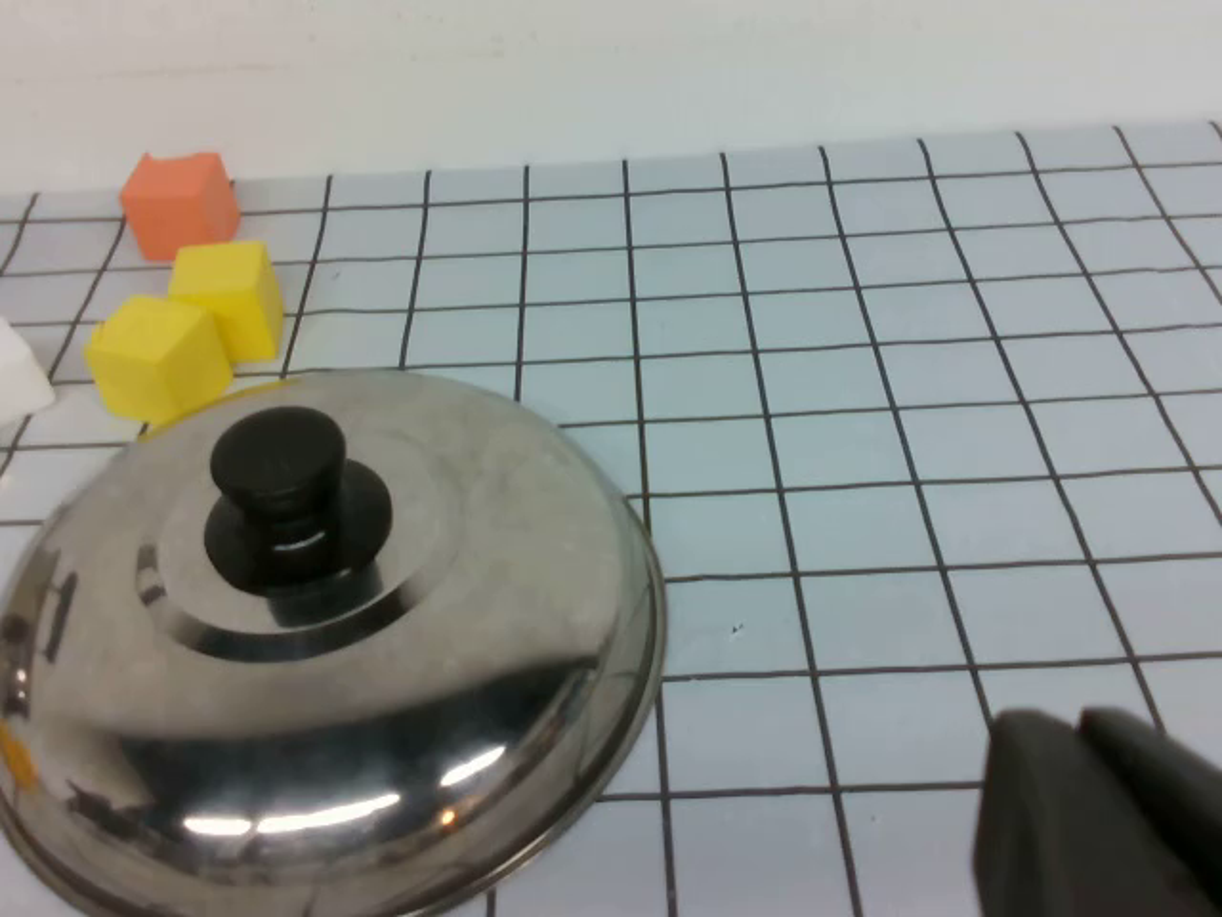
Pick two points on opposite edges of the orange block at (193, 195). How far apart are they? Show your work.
True span ≈ 5.1 cm
Edge pixels: (128, 217), (229, 183)
Apparent span = √((229 - 128)² + (217 - 183)²) = 107 px
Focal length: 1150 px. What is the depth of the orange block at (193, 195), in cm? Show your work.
Distance from the camera = focal length × true span / apparent span = 1150 × 5.1 / 107 = 54.8 cm
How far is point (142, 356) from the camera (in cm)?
46.1
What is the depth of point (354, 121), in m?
0.595
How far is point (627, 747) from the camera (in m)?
0.367
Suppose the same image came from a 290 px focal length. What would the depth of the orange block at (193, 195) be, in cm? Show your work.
Distance from the camera = focal length × true span / apparent span = 290 × 5.1 / 107 = 13.8 cm
